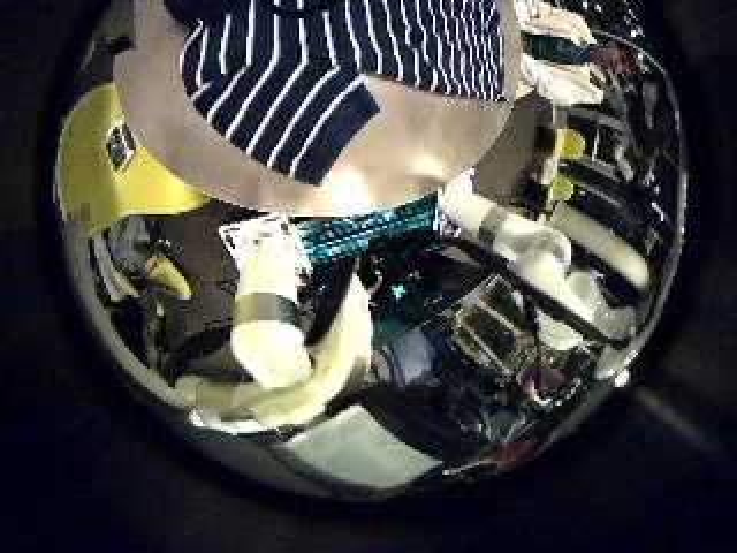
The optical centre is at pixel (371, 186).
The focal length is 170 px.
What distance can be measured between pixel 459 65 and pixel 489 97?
106 millimetres

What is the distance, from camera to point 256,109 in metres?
0.155

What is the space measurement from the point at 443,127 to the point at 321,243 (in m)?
0.317

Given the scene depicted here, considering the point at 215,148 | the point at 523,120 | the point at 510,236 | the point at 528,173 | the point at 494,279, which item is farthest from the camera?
the point at 494,279

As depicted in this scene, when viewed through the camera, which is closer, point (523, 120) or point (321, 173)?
point (321, 173)

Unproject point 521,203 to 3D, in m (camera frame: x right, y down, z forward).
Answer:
(2.403, 0.276, 2.220)

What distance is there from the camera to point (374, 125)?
0.753ft

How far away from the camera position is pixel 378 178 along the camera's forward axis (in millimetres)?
263

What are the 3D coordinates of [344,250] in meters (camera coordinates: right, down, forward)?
(-0.058, 0.138, 0.364)

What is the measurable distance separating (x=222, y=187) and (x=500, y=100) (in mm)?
526

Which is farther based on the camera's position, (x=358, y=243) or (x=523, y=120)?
(x=523, y=120)

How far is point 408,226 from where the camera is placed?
0.417 meters

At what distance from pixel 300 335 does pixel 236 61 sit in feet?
1.046

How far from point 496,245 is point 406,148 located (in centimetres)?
27.2

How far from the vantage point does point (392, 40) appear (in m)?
0.184

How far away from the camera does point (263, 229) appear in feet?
0.857

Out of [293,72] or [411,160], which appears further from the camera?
[411,160]

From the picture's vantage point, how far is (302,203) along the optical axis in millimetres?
228

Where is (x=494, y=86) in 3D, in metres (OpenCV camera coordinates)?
(0.259, -0.212, 0.286)

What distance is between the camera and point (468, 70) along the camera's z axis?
253 mm

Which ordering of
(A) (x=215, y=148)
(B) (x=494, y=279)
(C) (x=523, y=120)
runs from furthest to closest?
(B) (x=494, y=279) > (C) (x=523, y=120) > (A) (x=215, y=148)

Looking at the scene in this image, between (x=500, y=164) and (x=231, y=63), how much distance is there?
2.283m

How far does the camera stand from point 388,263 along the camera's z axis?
0.345 m
